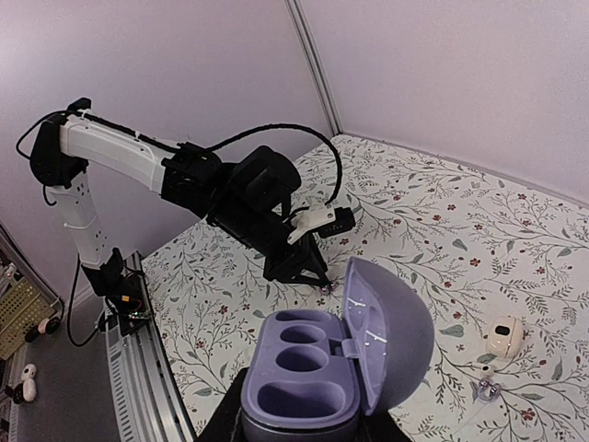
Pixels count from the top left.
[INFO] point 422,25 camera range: 52 cm
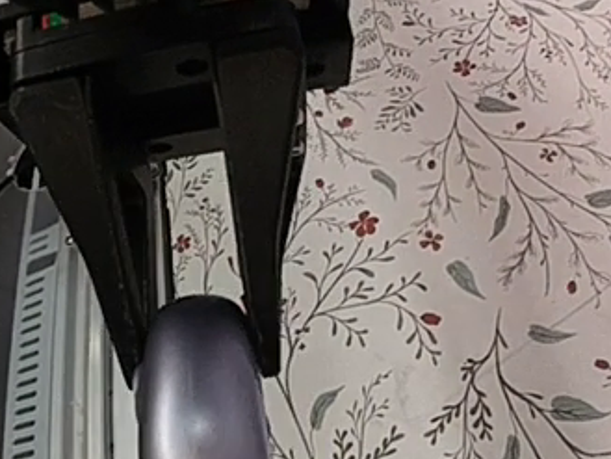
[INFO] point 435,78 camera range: 47 cm
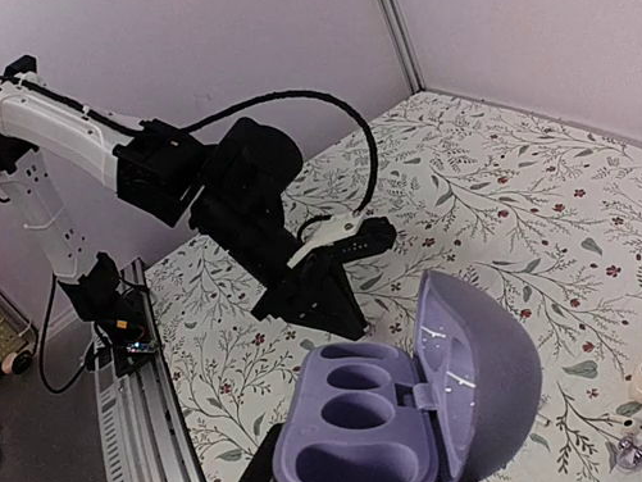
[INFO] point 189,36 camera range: 73 cm
